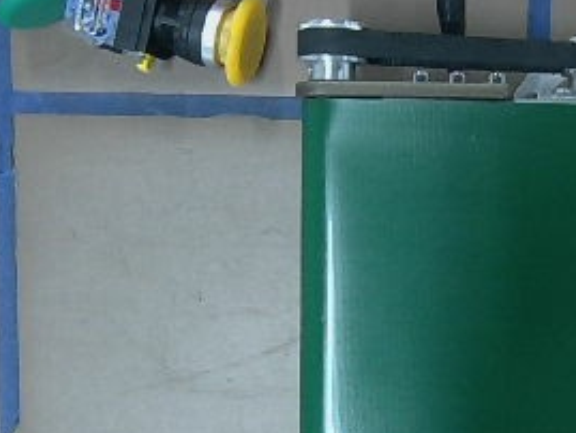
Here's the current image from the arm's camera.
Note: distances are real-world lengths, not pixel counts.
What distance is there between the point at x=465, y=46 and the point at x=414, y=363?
122 millimeters or so.
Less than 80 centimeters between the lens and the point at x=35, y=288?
yes
